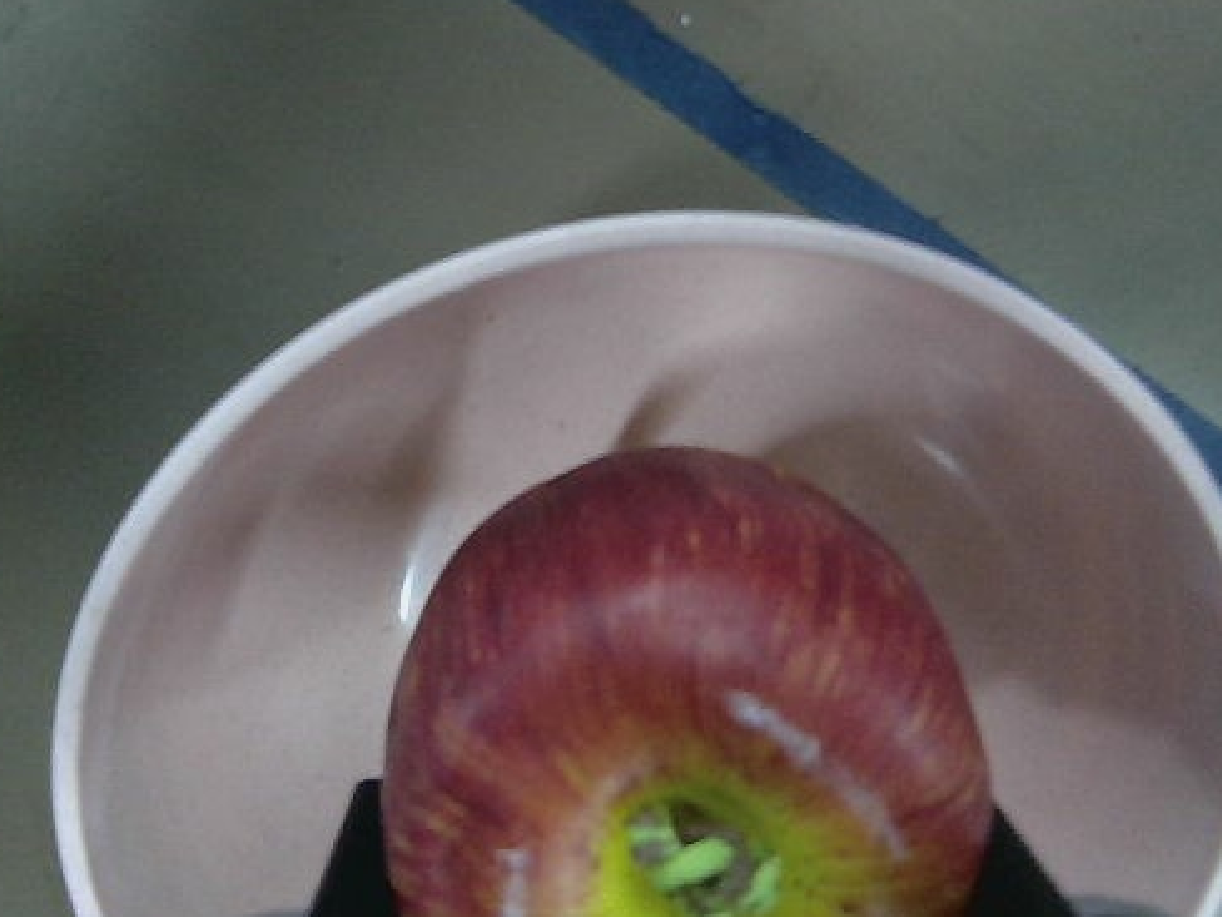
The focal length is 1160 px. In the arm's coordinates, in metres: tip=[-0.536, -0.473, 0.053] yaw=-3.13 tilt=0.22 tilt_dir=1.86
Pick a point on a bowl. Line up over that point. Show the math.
Bowl: at (1060, 522)
Spot straight below the gripper: (619, 635)
Offset right in the image ≈ 0.065 m
Offset up in the image ≈ 0.032 m
Image right, in the arm's axes = (cos(yaw), sin(yaw)) = (cos(-3.13), sin(-3.13)) = (-1.000, -0.012)
Image up, in the arm's axes = (-sin(yaw), cos(yaw)) = (0.012, -1.000)
Move = offset right × image right + offset up × image up = 0.065 × (-1.000, -0.012) + 0.032 × (0.012, -1.000) = (-0.065, -0.033) m
Goal = tip + move = (-0.536, -0.473) + (-0.065, -0.033) = (-0.601, -0.506) m
Distance to move = √((-0.065)² + (-0.033)²) = 0.073 m
Lined up already (within 0.02 m)? 0.073 ≥ 0.02, so no
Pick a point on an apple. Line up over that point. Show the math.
Apple: at (689, 760)
Spot straight below the gripper: (619, 635)
Offset right in the image ≈ -0.001 m
Offset up in the image ≈ 0.030 m (as if seen from straight overhead; perspective puts the point's pixel below the landing spot)
Image right, in the arm's axes = (cos(yaw), sin(yaw)) = (cos(-3.13), sin(-3.13)) = (-1.000, -0.012)
Image up, in the arm's axes = (-sin(yaw), cos(yaw)) = (0.012, -1.000)
Move = offset right × image right + offset up × image up = -0.001 × (-1.000, -0.012) + 0.030 × (0.012, -1.000) = (0.001, -0.030) m
Goal = tip + move = (-0.536, -0.473) + (0.001, -0.030) = (-0.535, -0.503) m
Distance to move = √(0.001² + (-0.030)²) = 0.030 m
Lined up already (within 0.02 m)? 0.030 ≥ 0.02, so no
